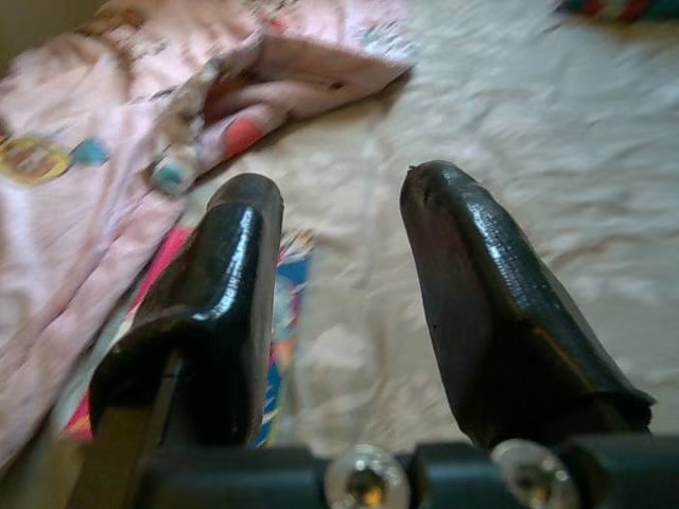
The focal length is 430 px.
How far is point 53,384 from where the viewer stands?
0.993 ft

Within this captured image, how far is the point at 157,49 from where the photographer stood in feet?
2.296

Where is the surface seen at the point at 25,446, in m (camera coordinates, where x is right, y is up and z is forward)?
(-0.212, -0.134, 0.292)

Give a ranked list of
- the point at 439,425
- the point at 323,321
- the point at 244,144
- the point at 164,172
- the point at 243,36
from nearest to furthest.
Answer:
the point at 439,425, the point at 323,321, the point at 164,172, the point at 244,144, the point at 243,36

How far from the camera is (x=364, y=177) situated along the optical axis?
49.8 cm

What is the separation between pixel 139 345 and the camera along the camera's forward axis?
6.5 cm

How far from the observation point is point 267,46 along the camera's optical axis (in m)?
0.557

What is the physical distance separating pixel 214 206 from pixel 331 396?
10.38 inches

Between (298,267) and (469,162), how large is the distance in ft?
0.869

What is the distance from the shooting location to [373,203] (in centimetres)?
46.6

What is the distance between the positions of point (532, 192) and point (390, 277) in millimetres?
208

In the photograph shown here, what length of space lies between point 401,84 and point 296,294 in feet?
1.434

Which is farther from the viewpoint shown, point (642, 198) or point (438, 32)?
point (438, 32)

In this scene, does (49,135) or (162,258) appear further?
(49,135)

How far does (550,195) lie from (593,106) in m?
0.235

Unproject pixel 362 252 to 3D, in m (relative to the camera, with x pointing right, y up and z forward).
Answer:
(0.026, -0.001, 0.413)

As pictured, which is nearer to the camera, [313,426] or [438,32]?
[313,426]

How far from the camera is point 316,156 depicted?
52.9 cm

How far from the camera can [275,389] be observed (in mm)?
309

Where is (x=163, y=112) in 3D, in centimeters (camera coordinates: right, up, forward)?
(-20.1, 16.3, 49.6)

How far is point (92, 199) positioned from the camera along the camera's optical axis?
1.386 feet

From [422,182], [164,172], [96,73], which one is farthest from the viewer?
[96,73]

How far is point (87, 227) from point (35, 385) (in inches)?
6.12
